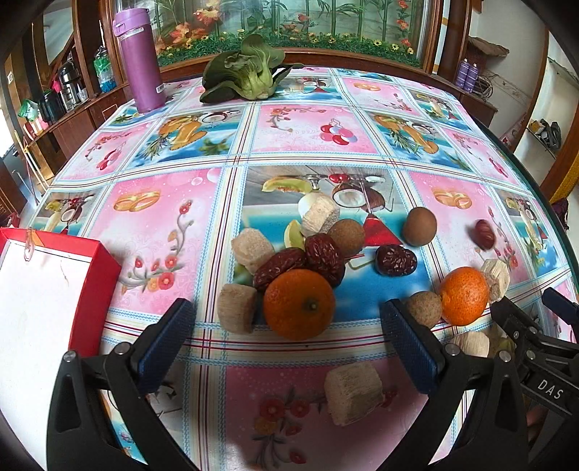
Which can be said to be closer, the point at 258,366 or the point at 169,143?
the point at 258,366

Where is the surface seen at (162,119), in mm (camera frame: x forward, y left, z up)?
(256, 183, 175)

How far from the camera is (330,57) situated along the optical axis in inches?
31.85

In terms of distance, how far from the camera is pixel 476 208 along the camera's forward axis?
15.8cm

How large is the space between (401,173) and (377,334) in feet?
0.479

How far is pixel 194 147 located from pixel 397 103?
0.339 meters

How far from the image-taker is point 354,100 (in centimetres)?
28.7

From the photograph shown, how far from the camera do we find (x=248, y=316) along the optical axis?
0.097 metres

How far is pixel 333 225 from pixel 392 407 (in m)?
0.104

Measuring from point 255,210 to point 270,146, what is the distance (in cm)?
8.1

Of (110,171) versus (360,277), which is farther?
(110,171)

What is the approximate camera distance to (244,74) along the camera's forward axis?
0.234 meters

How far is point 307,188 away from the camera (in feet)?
0.529

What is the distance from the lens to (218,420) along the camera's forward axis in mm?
76

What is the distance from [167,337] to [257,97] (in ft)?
1.006

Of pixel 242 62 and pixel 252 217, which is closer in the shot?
pixel 252 217

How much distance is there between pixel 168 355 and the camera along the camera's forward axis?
0.074 meters

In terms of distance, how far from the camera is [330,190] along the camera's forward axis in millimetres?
161

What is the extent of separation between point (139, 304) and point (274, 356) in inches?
3.37

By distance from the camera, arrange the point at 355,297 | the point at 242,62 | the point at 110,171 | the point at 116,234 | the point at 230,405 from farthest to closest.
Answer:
the point at 242,62
the point at 110,171
the point at 116,234
the point at 355,297
the point at 230,405

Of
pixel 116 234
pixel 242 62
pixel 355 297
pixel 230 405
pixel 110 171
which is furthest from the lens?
pixel 242 62

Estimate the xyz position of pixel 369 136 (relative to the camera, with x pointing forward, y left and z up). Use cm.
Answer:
(21.3, -9.0, 11.1)

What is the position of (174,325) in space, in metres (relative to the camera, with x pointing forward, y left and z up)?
(0.085, 0.050, -0.039)
